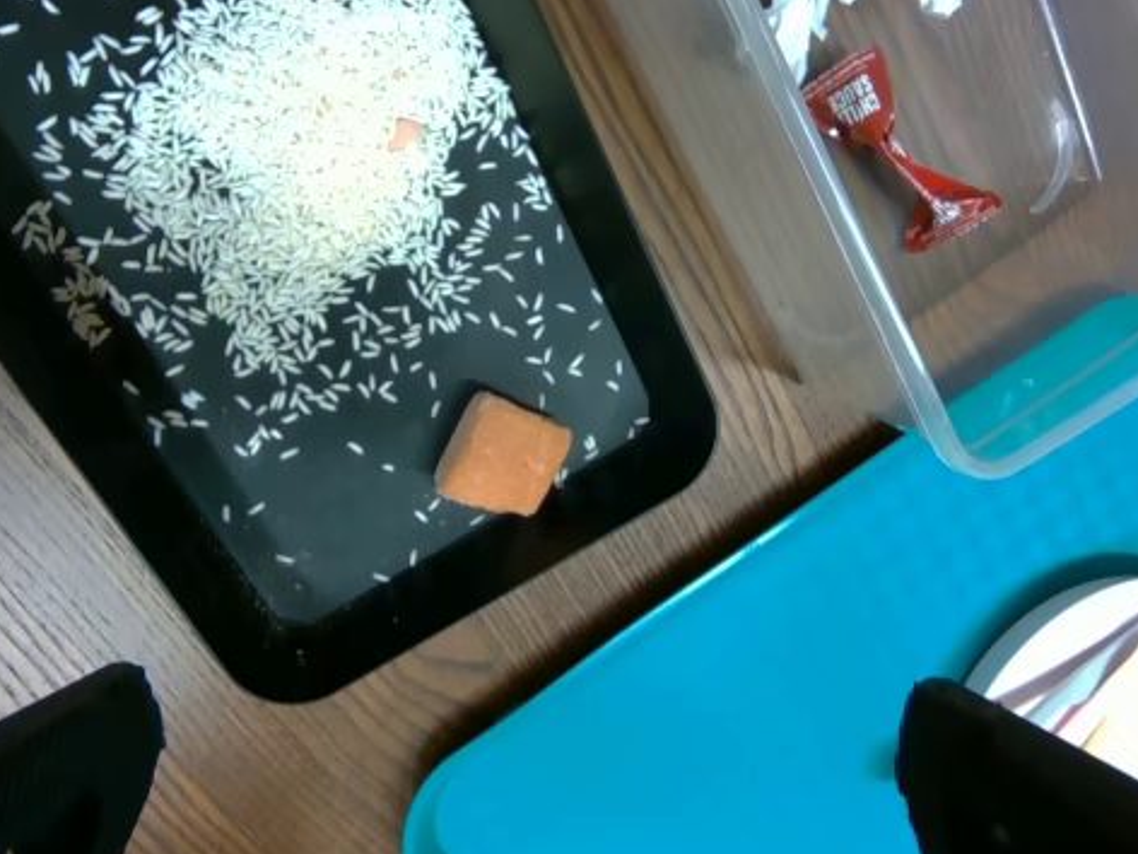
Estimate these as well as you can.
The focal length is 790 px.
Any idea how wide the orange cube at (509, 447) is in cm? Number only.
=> 3.9
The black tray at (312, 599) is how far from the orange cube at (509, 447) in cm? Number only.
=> 9.7
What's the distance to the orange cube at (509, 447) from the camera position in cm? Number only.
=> 27.4
